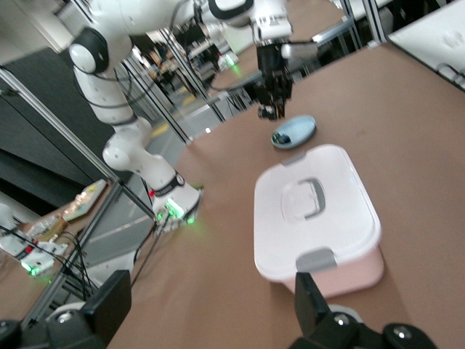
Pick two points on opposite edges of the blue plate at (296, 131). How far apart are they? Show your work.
Real size ≈ 18.3 cm
Edge pixels: (273, 144), (314, 120)
Size in the image = √((314 − 273)² + (144 − 120)²) = 48 px
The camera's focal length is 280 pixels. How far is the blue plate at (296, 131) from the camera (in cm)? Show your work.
Depth = focal length × real size / size in the image = 280 × 18.3 / 48 = 106.8 cm
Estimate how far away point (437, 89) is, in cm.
86.3
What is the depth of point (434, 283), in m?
0.493
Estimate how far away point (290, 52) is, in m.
0.629
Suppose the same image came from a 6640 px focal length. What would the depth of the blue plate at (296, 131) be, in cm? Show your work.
Depth = focal length × real size / size in the image = 6640 × 18.3 / 48 = 2531.5 cm
